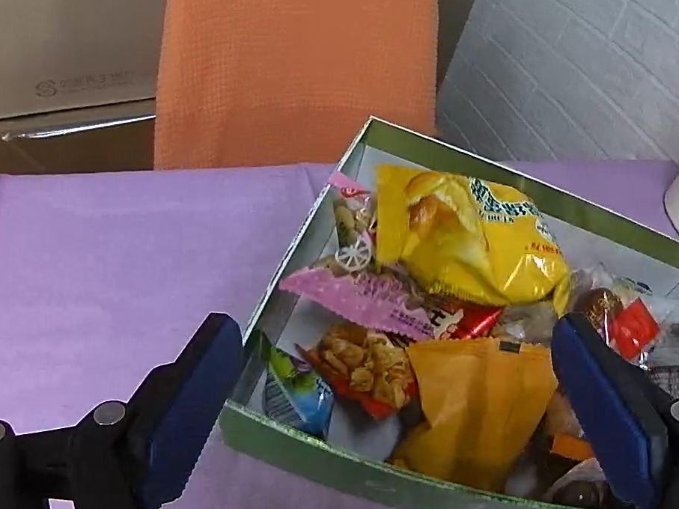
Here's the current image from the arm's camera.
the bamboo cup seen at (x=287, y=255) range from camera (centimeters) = Can't see any bamboo cup
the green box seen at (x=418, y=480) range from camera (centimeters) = 14
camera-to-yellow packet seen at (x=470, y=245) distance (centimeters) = 20
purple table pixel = (x=21, y=267)
